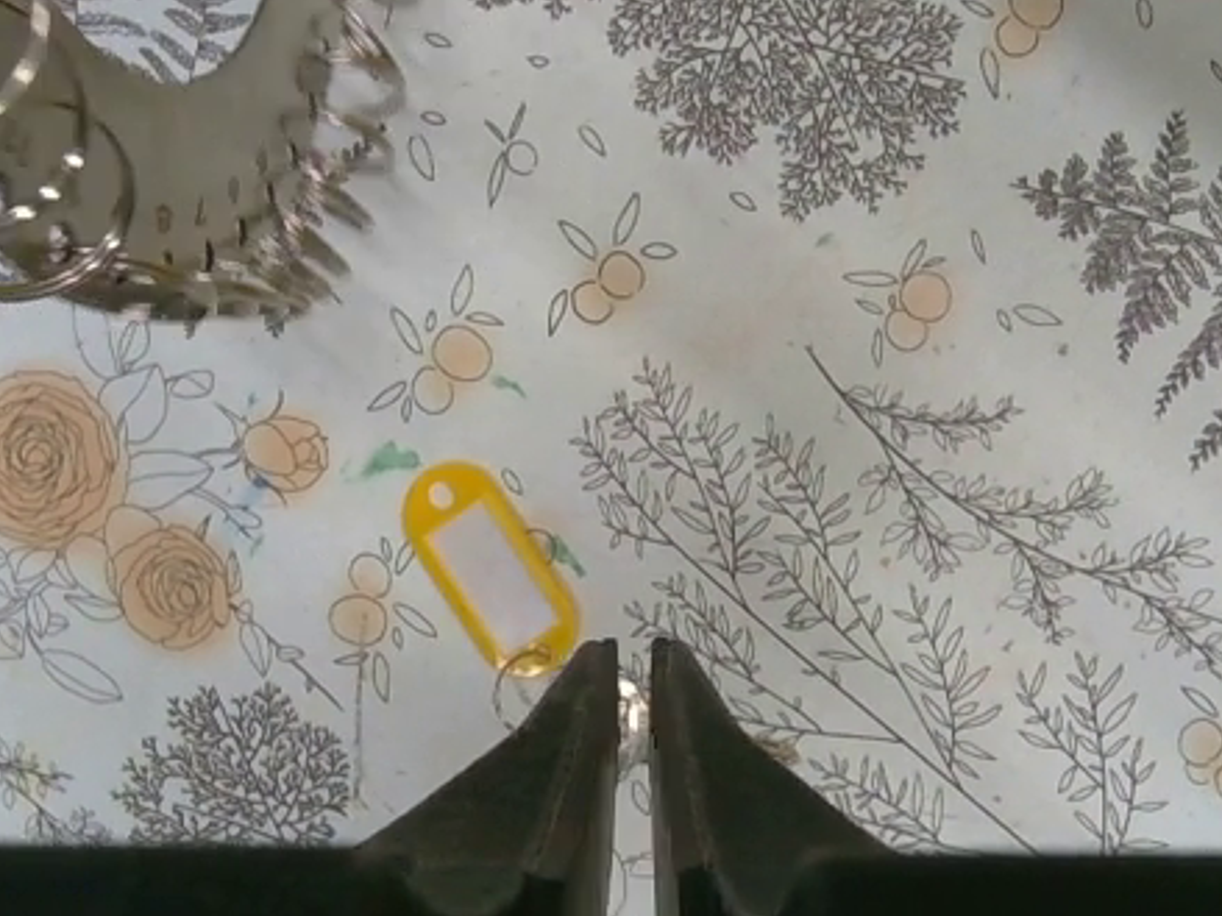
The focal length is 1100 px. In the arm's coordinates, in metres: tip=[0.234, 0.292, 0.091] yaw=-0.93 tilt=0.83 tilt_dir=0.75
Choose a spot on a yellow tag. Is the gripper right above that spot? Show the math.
Yellow tag: at (469, 541)
Spot straight below the gripper: (679, 600)
Offset right in the picture ≈ -0.045 m
Offset up in the picture ≈ 0.012 m
Picture right, in the arm's axes = (cos(yaw), sin(yaw)) = (cos(-0.93), sin(-0.93)) = (0.598, -0.802)
Picture up, in the arm's axes = (-sin(yaw), cos(yaw)) = (0.802, 0.598)
Move = offset right · picture right + offset up · picture up = -0.045 · (0.598, -0.802) + 0.012 · (0.802, 0.598) = (-0.017, 0.043) m
Goal = tip + move = (0.234, 0.292) + (-0.017, 0.043) = (0.217, 0.335) m
Length of the move = √((-0.017)² + 0.043²) = 0.046 m
Lined up (within 0.02 m)? 0.046 ≥ 0.02, so no
